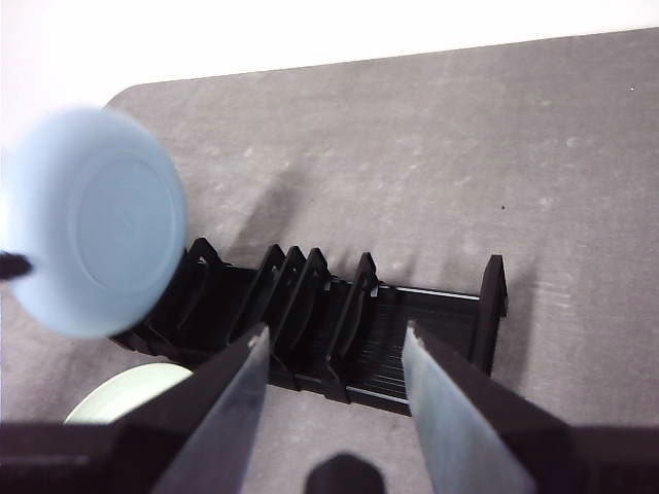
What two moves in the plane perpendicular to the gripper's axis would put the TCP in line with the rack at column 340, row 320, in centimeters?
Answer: 0.3 cm to the right, then 11.6 cm down
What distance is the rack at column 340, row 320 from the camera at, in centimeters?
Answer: Approx. 36.7 cm
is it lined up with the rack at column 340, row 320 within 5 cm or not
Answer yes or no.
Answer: No
